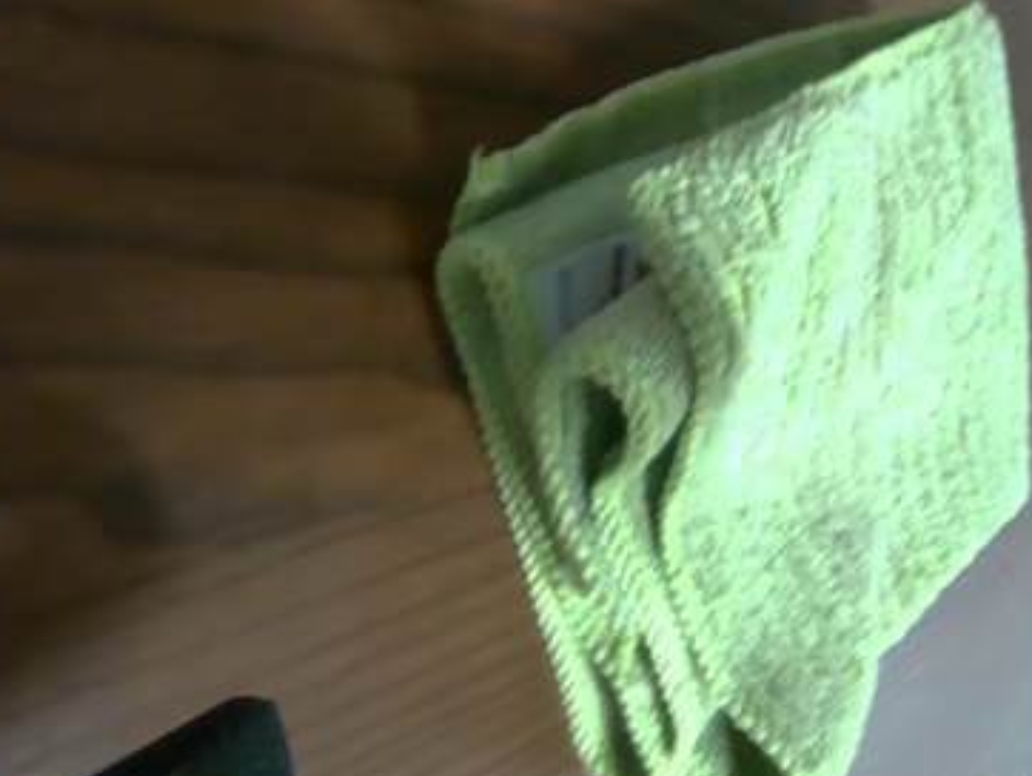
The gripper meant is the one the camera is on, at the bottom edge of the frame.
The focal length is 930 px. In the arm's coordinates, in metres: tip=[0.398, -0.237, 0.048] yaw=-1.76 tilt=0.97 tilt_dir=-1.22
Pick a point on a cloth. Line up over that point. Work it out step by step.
Cloth: at (759, 429)
Where the gripper would land: (332, 650)
Gap right in the image: about 0.061 m
Gap up in the image: about 0.032 m
Image right, in the arm's axes = (cos(yaw), sin(yaw)) = (cos(-1.76), sin(-1.76)) = (-0.188, -0.982)
Image up, in the arm's axes = (-sin(yaw), cos(yaw)) = (0.982, -0.188)
Move = gap right * image right + gap up * image up = 0.061 * (-0.188, -0.982) + 0.032 * (0.982, -0.188) = (0.020, -0.066) m
Target = tip + move = (0.398, -0.237) + (0.020, -0.066) = (0.418, -0.303) m
Distance to move = sqrt(0.020^2 + (-0.066)^2) = 0.069 m
Already lined up (within 0.02 m)? 0.069 >= 0.02, so no
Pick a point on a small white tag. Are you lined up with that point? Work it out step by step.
Small white tag: at (582, 278)
Where the gripper would land: (332, 650)
Gap right in the image: about 0.025 m
Gap up in the image: about 0.055 m
Image right, in the arm's axes = (cos(yaw), sin(yaw)) = (cos(-1.76), sin(-1.76)) = (-0.188, -0.982)
Image up, in the arm's axes = (-sin(yaw), cos(yaw)) = (0.982, -0.188)
Move = gap right * image right + gap up * image up = 0.025 * (-0.188, -0.982) + 0.055 * (0.982, -0.188) = (0.049, -0.035) m
Target = tip + move = (0.398, -0.237) + (0.049, -0.035) = (0.447, -0.272) m
Distance to move = sqrt(0.049^2 + (-0.035)^2) = 0.060 m
Lined up (within 0.02 m)? 0.060 >= 0.02, so no
